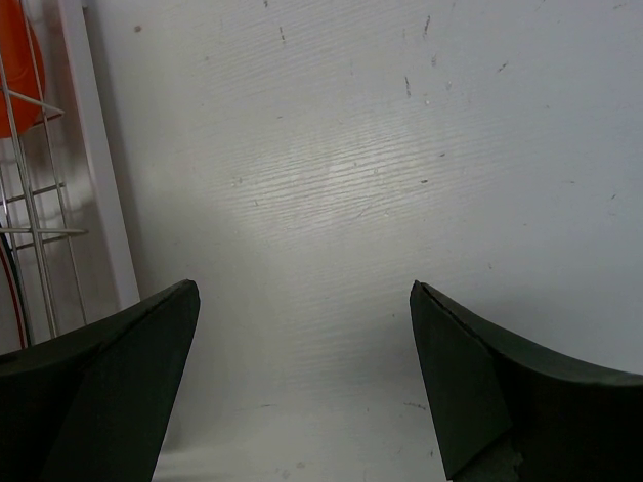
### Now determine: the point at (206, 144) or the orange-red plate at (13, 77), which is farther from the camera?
The point at (206, 144).

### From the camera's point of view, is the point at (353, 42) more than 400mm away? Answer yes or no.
No.

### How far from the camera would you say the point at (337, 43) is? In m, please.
Around 0.297m.

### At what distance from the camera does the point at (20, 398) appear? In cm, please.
Around 6.1cm.

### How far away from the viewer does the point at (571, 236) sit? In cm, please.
Around 26.4cm.

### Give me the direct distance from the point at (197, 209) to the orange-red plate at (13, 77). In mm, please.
Around 143mm.

